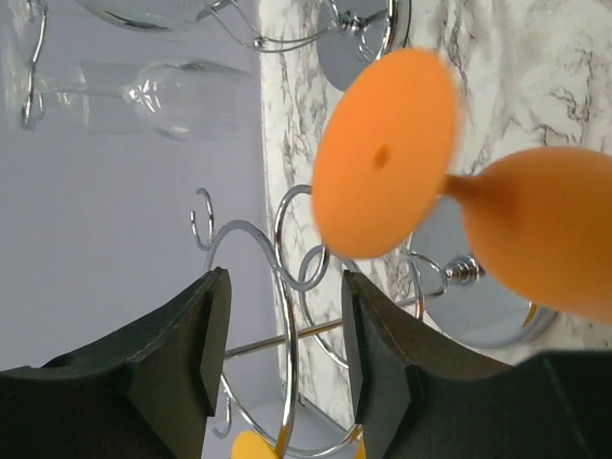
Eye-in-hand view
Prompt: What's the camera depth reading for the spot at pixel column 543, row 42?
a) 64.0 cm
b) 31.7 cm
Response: b)

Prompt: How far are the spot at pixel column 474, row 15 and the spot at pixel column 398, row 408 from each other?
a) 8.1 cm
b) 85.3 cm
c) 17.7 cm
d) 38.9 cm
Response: d)

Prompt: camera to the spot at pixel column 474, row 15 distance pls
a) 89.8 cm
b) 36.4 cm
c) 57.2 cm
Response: b)

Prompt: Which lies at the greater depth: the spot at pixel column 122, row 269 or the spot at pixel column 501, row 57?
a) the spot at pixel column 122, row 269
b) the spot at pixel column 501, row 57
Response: a)

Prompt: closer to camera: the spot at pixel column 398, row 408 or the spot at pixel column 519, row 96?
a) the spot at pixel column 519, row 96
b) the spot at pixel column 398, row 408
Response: b)

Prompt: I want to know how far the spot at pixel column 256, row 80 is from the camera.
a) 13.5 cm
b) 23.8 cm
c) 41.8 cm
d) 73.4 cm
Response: d)

